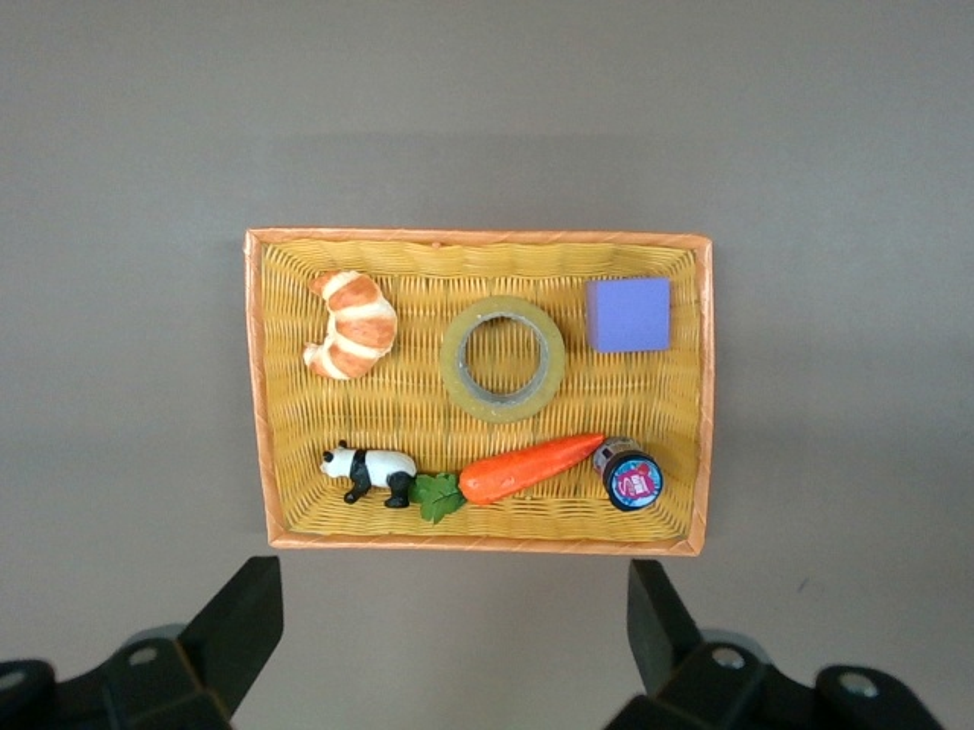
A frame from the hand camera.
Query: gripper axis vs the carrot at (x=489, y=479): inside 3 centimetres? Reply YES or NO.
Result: NO
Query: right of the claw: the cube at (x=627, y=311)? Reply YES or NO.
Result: YES
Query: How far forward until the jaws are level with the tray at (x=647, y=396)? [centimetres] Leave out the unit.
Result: 40.4
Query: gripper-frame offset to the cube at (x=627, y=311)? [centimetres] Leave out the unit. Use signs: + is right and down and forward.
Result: (12.4, -8.4, 34.1)
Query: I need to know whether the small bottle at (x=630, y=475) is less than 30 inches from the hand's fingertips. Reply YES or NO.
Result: YES
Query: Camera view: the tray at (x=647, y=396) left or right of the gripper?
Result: right
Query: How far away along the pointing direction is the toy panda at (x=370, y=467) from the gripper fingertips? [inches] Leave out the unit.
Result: 15.0
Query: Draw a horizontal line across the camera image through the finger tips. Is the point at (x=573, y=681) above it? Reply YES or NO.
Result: NO
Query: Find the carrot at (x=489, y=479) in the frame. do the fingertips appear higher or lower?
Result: lower
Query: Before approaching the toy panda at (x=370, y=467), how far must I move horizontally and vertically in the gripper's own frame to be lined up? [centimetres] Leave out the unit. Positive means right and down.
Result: (-10.4, 6.1)
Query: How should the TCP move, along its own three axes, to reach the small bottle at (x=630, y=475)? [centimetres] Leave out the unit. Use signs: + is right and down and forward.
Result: (12.6, 5.4, 32.7)
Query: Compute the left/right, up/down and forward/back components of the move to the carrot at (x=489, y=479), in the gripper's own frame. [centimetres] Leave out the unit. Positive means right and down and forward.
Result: (0.7, 7.2, 37.9)
